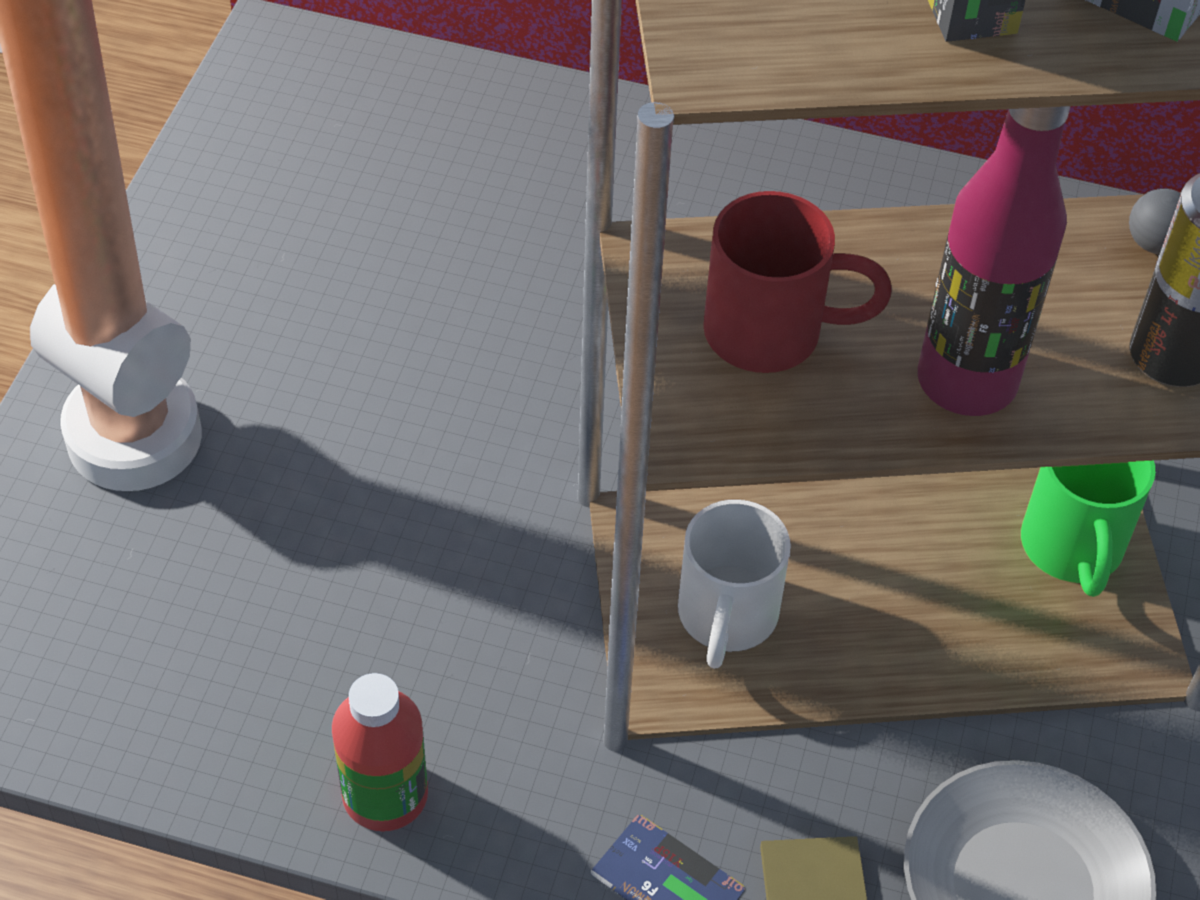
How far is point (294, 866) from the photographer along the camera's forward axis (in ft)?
4.46

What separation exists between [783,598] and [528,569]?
0.595 ft

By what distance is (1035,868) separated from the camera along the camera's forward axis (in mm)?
1368

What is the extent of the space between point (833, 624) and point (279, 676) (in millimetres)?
384

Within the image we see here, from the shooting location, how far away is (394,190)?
1719 millimetres

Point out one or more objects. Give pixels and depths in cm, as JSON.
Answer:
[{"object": "mug", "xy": [732, 557], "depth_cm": 148.5}, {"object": "ball", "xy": [1153, 218], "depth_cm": 127.4}]

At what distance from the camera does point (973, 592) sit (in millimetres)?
1491

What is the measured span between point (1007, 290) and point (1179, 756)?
0.45 m

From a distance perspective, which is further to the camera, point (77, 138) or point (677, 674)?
point (677, 674)

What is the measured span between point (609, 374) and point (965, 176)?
1.198ft

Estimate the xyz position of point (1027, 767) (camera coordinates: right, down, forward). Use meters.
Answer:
(0.281, 0.209, 1.390)

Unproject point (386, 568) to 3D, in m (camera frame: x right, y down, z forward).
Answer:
(-0.151, 0.084, 1.499)

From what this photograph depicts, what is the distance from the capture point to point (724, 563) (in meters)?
1.49

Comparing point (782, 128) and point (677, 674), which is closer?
point (677, 674)

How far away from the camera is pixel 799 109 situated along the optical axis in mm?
963

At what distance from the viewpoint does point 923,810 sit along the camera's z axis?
1.37 metres

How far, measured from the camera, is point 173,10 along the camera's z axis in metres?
3.02

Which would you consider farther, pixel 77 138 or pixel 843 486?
pixel 843 486
